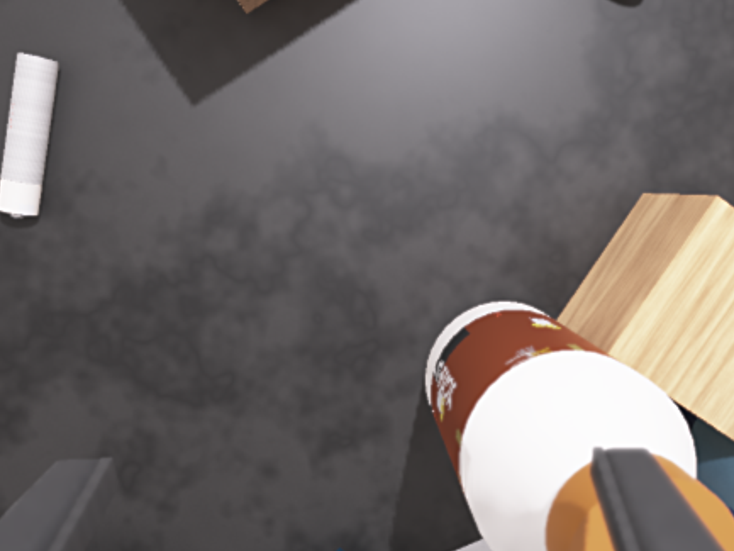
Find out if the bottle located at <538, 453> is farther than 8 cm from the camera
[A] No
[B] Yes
B
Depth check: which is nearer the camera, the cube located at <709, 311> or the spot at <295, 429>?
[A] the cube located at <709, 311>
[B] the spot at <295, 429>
A
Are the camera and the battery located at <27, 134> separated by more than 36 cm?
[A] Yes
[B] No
B
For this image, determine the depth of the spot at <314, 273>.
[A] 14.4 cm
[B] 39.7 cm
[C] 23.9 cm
C
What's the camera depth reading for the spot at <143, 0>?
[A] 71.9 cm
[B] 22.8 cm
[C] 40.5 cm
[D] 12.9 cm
B
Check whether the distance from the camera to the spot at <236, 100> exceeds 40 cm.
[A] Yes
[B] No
B
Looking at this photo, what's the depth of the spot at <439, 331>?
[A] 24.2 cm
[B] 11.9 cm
A
